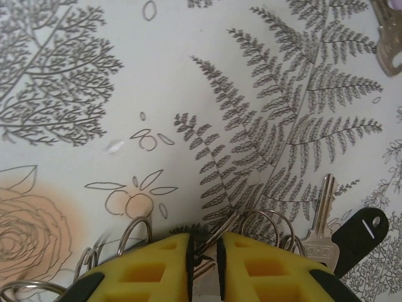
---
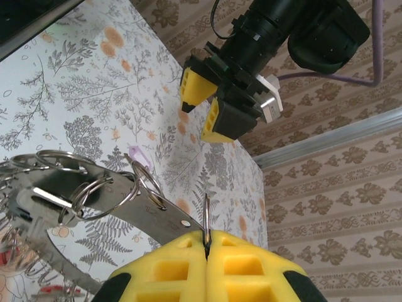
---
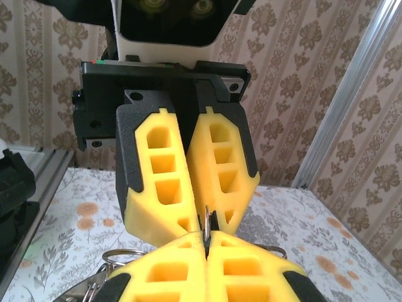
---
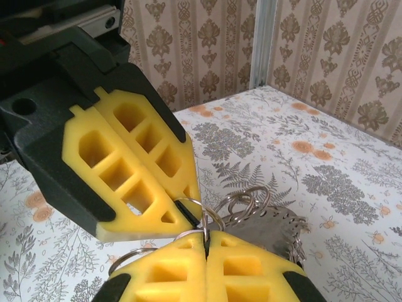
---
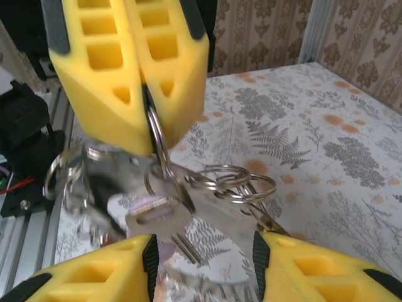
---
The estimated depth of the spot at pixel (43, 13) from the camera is 7.8 cm.
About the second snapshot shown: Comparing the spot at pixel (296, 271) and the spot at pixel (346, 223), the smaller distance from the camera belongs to the spot at pixel (296, 271).
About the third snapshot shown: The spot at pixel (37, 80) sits 55.1 cm from the camera.
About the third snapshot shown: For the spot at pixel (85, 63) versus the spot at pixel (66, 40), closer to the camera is the spot at pixel (85, 63).
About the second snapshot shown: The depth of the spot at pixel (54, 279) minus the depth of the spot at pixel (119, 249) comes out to -7.0 cm.
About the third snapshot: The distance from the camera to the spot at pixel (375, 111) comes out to 65.4 cm.
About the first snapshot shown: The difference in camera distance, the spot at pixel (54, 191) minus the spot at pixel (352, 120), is -3.4 cm.
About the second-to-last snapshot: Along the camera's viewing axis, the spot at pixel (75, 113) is 8.0 cm out.
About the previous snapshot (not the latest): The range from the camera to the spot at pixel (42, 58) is 8.0 cm.
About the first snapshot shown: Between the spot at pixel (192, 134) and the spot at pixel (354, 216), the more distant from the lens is the spot at pixel (354, 216).
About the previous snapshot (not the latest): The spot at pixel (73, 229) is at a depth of 35.8 cm.
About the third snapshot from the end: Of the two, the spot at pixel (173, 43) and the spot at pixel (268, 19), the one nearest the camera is the spot at pixel (173, 43).
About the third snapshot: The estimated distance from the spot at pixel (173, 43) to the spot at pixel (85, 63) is 4.5 cm.
